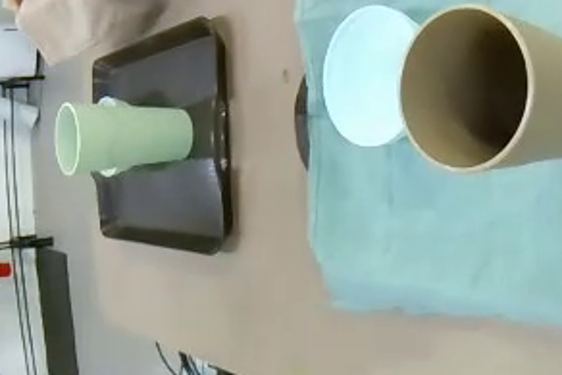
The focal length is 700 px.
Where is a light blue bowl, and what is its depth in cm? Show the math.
Pixel: (368, 49)
Edge pixels: (357, 145), (375, 6)
Apparent size = √((375 - 357)² + (145 - 6)²) = 140 px
Physical size ≈ 11.4 cm
Distance from the camera = focal length × physical size / apparent size = 700 × 11.4 / 140 = 57.0 cm
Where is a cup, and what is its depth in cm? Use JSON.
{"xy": [501, 93], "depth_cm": 42.6}
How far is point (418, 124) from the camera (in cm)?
37.2
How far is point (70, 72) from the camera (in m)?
3.41
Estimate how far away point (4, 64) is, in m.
3.73
